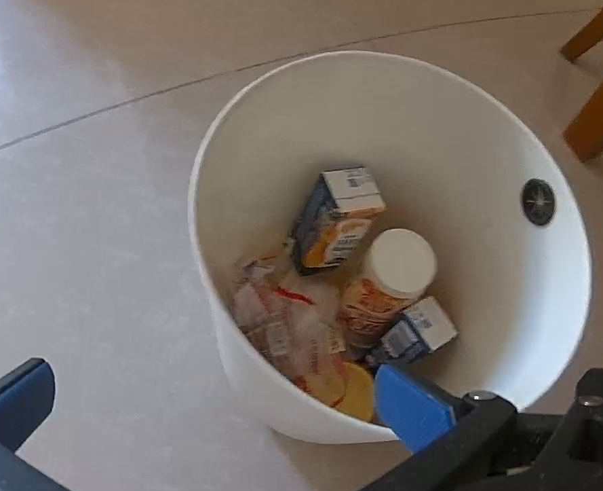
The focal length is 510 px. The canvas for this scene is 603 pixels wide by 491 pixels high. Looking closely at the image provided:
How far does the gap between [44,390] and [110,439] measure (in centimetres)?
34.9

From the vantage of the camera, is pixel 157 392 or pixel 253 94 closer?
pixel 253 94

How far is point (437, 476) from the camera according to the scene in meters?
0.071

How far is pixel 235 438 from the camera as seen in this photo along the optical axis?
43.2 centimetres

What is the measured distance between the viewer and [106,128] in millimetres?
561

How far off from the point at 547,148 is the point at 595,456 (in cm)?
68.7

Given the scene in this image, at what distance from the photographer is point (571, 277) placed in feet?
0.890

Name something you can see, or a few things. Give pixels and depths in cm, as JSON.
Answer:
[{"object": "white-lidded jar", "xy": [391, 280], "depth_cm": 37.0}, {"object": "tiled floor", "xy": [98, 11], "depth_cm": 65.7}, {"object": "white bin", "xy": [553, 305], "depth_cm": 28.0}]

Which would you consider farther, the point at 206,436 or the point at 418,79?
the point at 206,436

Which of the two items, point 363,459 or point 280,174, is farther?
point 363,459

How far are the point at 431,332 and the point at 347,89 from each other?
0.195m

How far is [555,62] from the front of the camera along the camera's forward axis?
772 mm

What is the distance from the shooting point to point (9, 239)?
47.8cm

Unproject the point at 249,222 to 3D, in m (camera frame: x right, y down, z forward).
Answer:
(-0.039, -0.018, 0.379)

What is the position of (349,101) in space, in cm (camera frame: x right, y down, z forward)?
(3.5, -9.8, 33.3)

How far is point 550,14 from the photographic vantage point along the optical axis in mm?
847

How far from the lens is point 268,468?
1.390 feet

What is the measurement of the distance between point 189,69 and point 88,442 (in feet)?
1.548
